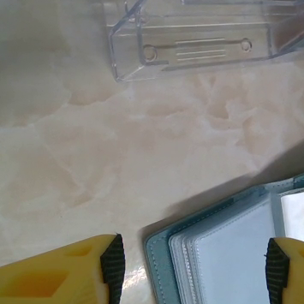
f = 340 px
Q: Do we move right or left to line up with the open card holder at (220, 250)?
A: right
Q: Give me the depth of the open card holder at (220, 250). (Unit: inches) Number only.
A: 7
